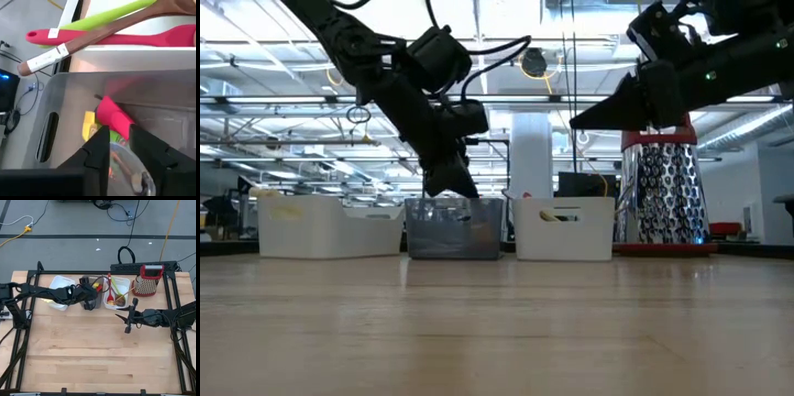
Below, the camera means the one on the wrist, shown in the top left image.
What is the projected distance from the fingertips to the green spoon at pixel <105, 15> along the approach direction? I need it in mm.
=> 85
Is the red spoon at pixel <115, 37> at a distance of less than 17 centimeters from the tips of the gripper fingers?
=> Yes.
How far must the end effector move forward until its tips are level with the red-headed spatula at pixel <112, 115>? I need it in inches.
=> 3.2
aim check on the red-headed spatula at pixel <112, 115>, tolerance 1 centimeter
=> No.
